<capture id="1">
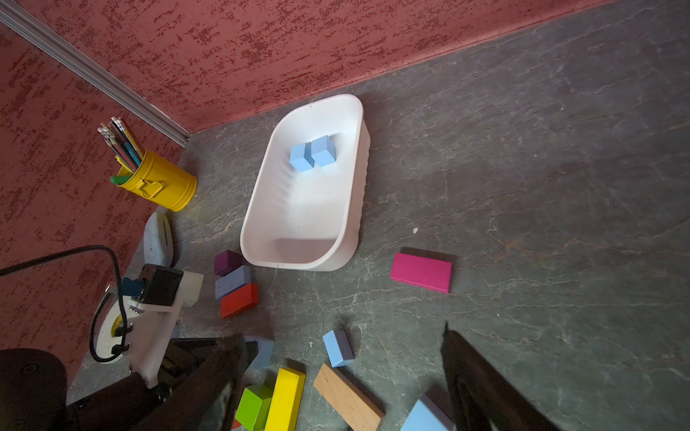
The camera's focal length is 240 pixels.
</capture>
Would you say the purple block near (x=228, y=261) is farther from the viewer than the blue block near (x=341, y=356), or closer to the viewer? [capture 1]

Farther

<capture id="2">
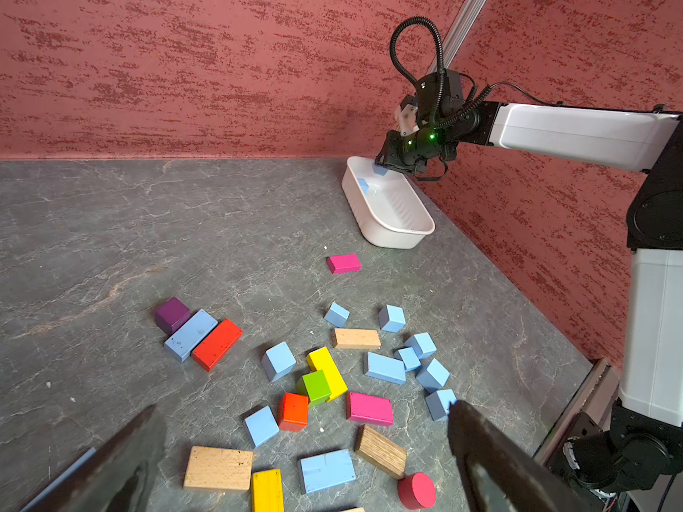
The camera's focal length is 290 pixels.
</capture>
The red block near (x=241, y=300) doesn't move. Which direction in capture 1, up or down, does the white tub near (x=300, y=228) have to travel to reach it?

Down

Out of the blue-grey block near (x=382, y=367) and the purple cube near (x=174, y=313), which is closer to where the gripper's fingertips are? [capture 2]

The purple cube

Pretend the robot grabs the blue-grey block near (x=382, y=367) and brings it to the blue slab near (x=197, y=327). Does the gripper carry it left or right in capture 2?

Left

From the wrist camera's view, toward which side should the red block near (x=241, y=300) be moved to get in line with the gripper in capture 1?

Right

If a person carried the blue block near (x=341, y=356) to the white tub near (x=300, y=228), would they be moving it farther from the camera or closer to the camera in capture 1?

Farther

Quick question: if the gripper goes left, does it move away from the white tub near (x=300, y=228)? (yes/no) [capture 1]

No

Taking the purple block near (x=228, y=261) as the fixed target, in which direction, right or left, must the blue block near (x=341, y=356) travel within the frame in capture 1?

Left

